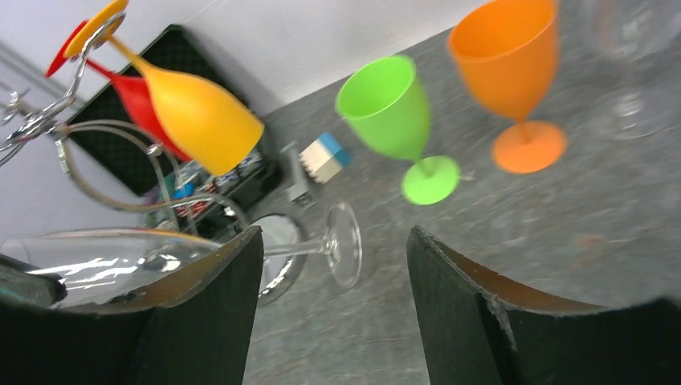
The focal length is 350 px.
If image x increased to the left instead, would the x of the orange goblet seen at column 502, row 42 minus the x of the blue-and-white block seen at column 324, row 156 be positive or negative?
negative
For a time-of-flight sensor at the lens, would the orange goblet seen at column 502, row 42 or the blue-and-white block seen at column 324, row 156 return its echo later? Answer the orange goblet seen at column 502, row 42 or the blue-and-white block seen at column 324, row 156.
the blue-and-white block
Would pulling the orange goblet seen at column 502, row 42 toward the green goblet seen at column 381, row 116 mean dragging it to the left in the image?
yes
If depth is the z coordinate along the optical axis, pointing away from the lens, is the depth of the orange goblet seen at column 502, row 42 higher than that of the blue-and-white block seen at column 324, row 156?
no
